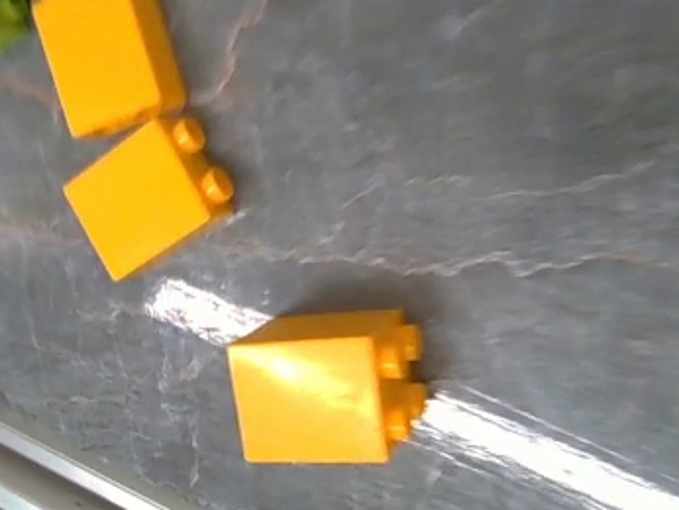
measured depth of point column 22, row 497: 10.4in
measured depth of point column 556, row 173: 7.6in
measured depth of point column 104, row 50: 8.2in
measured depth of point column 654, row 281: 7.4in
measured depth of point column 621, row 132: 7.3in
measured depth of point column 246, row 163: 8.5in
